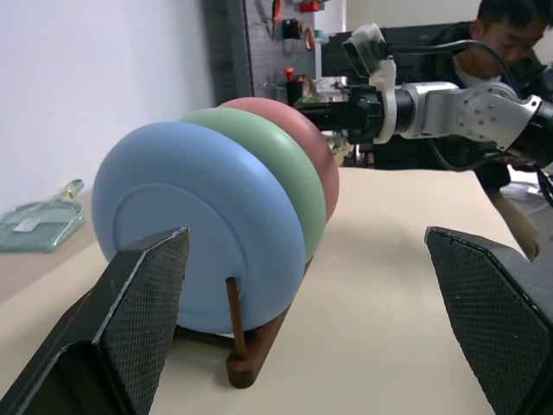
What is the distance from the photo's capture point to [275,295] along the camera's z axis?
0.259 m

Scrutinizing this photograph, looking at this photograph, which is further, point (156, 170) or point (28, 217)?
point (28, 217)

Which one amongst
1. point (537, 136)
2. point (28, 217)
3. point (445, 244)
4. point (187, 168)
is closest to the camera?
point (445, 244)

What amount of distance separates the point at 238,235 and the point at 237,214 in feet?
0.051

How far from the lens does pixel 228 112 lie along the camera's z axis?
0.294m

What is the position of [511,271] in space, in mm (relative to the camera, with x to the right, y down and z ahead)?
(47, 12, 67)

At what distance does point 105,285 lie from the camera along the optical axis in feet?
0.214

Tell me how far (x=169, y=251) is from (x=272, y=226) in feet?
0.489

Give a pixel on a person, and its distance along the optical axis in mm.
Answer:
(510, 35), 821 mm

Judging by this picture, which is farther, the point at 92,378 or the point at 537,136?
the point at 537,136

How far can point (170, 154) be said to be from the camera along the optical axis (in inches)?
8.86

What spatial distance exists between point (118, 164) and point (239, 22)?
93.9 cm

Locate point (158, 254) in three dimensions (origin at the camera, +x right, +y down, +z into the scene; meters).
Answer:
(-0.027, 0.010, 0.078)

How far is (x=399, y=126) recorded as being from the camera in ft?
1.204

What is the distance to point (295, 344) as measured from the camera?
0.294 m

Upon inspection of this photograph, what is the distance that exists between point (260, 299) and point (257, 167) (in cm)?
10.2

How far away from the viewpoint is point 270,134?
285 mm

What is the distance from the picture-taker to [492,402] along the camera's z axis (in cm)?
7.0
